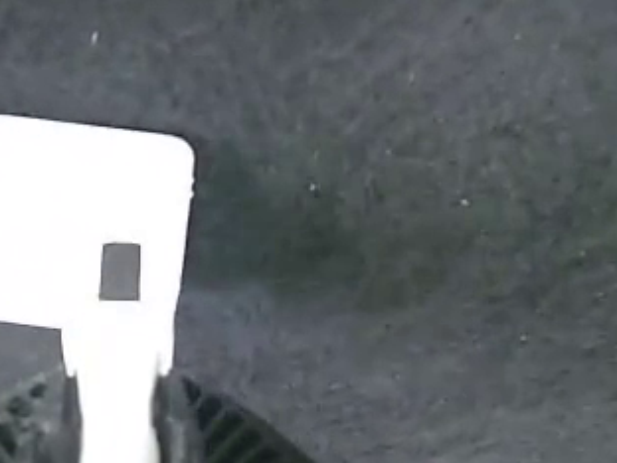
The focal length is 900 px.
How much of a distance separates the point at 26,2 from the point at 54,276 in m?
0.04

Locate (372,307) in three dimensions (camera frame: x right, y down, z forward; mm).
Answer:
(11, 14, 162)

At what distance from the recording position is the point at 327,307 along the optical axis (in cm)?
16.2

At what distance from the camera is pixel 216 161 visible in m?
0.14

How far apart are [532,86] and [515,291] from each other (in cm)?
3.8

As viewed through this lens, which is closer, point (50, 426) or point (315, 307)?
point (50, 426)

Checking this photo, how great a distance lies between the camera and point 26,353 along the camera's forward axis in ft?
0.56

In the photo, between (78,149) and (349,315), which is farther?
(349,315)

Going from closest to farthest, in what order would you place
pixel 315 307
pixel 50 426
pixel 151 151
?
pixel 50 426 → pixel 151 151 → pixel 315 307

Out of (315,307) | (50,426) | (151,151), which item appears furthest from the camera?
(315,307)

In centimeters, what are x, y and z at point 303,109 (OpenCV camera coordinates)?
(-0.1, -1.9, 14.0)

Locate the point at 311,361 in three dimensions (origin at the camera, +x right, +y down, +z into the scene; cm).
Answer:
(0.1, 2.4, 17.0)

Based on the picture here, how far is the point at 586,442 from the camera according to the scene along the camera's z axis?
18.2 centimetres

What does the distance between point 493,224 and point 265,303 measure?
0.04m

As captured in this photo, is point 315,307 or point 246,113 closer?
point 246,113

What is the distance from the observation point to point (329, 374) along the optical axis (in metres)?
0.17

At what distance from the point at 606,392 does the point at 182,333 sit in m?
0.08

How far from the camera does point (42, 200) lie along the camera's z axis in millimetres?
126

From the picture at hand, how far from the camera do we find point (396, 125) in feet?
0.47

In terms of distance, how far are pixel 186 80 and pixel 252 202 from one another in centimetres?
2.4

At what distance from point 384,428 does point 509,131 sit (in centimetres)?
6.7

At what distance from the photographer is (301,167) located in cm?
14.6

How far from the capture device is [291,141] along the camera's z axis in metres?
0.14
